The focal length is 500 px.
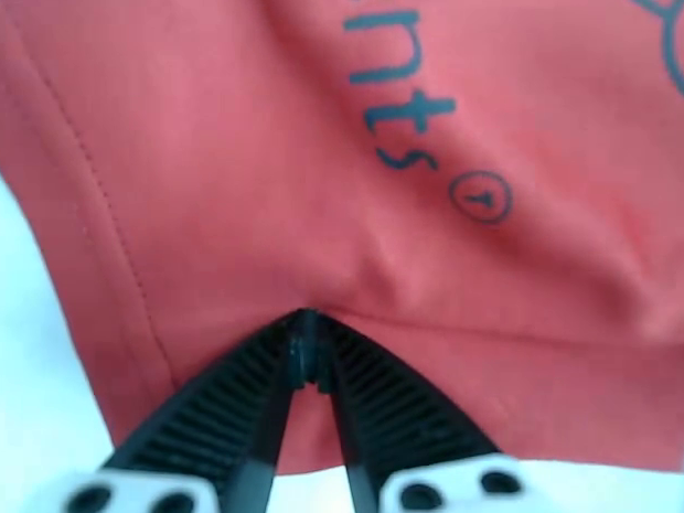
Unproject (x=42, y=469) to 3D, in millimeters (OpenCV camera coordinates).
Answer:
(-86, 61, 143)

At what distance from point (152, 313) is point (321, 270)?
43 millimetres

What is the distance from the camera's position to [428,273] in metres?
0.122

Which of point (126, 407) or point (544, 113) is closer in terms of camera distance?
point (544, 113)

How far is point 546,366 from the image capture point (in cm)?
13.4

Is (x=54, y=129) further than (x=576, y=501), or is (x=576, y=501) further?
(x=576, y=501)

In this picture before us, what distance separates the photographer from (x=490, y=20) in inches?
4.05

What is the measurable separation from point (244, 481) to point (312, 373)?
4.1cm

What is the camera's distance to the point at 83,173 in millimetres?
112

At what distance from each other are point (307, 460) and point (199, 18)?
113mm

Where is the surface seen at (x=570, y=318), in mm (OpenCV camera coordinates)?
(58, 16, 128)

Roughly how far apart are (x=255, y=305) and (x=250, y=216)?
0.023 m

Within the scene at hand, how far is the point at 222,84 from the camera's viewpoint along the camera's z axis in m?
0.108

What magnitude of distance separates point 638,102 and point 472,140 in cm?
3.7

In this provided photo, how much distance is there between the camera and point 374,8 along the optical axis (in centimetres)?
10.0

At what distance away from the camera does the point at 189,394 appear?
9.8cm

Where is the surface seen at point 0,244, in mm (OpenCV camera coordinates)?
(-83, -3, 122)

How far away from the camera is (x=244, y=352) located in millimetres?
110

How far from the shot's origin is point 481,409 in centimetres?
13.6

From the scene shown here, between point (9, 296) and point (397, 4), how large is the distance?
11.6 cm

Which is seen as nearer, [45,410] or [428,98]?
[428,98]
